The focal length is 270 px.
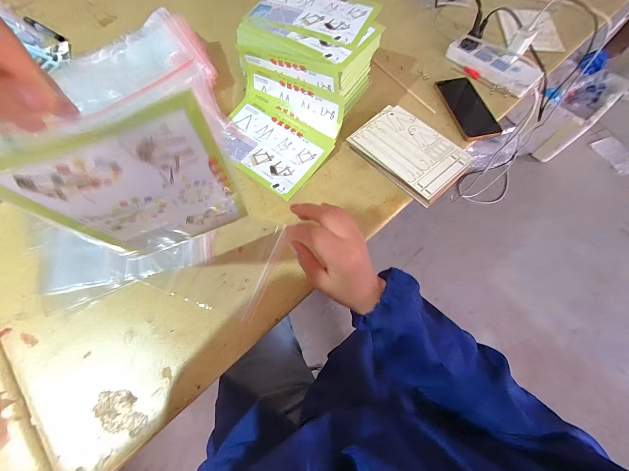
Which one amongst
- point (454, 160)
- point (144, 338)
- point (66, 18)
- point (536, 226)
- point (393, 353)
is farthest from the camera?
point (536, 226)

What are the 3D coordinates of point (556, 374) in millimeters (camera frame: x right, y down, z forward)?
(907, 521, 1010)

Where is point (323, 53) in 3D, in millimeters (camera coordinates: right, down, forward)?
(15, -290, 428)

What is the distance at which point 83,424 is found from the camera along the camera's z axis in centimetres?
32.2

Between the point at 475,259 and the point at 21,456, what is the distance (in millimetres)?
1384

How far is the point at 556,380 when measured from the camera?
1.009 meters

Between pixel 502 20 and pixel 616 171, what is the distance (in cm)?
129.0

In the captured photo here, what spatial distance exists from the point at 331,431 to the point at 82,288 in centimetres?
38.9

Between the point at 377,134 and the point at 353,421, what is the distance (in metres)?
0.441

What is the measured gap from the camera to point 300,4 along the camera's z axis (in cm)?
47.9

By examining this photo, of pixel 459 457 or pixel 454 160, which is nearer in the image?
pixel 459 457

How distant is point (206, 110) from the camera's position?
0.498m

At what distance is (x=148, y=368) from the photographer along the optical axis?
13.72 inches

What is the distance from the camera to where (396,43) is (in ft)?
2.112

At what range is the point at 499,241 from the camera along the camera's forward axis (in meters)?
1.205

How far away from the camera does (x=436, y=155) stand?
469mm

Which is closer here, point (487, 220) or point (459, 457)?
point (459, 457)

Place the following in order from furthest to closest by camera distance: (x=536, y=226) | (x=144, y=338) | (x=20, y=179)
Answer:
1. (x=536, y=226)
2. (x=144, y=338)
3. (x=20, y=179)

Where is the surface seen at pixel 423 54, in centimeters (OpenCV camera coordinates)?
(25.1, -41.8, 62.1)

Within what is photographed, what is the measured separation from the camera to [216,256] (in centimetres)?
41.6

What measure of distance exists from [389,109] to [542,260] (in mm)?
1119

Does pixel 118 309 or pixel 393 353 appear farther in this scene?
pixel 118 309

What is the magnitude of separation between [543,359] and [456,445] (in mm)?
1107
